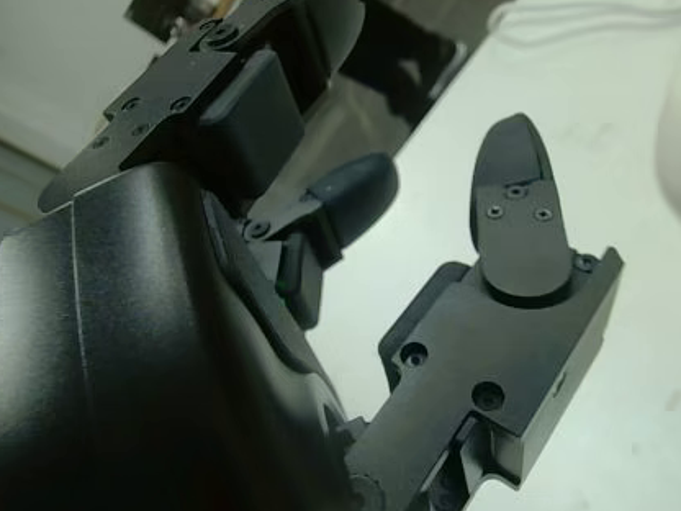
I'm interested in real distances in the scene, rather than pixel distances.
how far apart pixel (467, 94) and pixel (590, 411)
351 millimetres
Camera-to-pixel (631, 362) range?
254 millimetres
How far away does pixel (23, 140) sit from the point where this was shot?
3767 millimetres
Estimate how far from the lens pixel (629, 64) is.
363 millimetres
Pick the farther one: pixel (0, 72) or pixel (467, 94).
pixel (0, 72)
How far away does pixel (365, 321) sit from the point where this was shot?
455 millimetres
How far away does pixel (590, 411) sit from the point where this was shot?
257 millimetres
